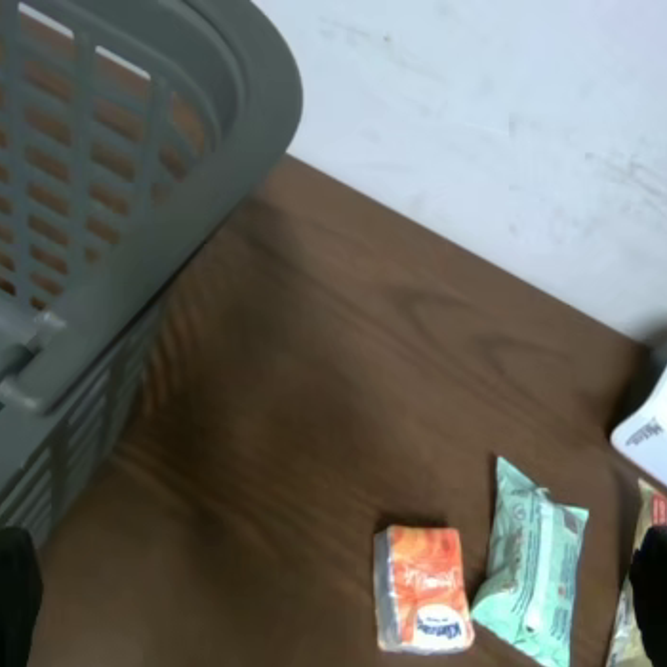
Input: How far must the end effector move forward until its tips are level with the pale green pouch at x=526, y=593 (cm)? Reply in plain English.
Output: Along the gripper's pointing direction, the pale green pouch at x=526, y=593 lies ahead of the fingertips by 21.4 cm.
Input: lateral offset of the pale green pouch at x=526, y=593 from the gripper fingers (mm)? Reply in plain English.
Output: Compared with the fingertips, the pale green pouch at x=526, y=593 sits off to the side by 126 mm right.
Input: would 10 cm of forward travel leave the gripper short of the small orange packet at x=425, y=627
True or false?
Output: true
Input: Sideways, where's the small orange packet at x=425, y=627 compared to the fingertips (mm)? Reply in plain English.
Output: Measured left/right from the fingertips, the small orange packet at x=425, y=627 sits 59 mm right.
